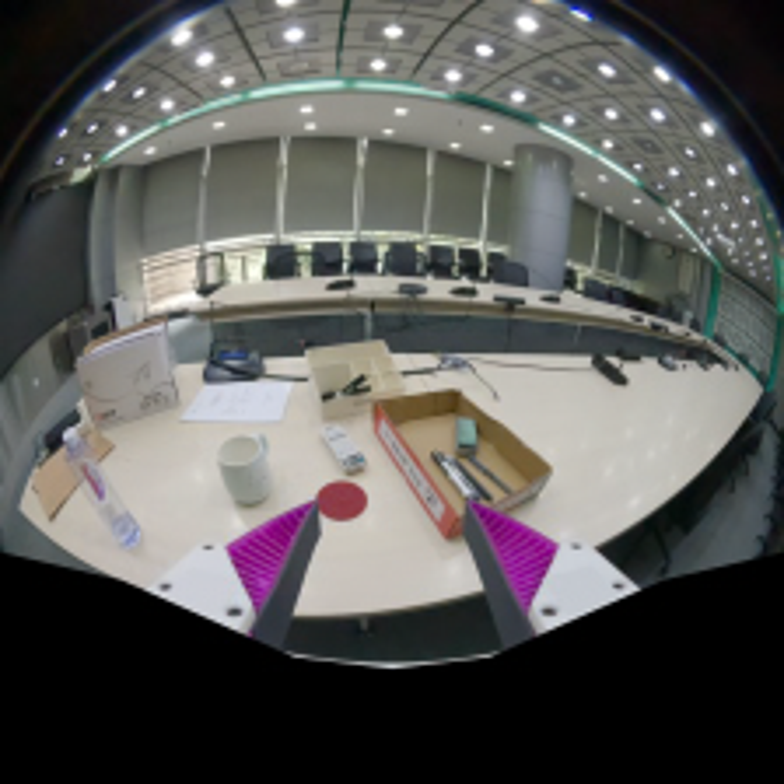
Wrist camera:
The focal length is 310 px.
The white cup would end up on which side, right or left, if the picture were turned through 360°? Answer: Left.
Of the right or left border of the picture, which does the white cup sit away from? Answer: Right.
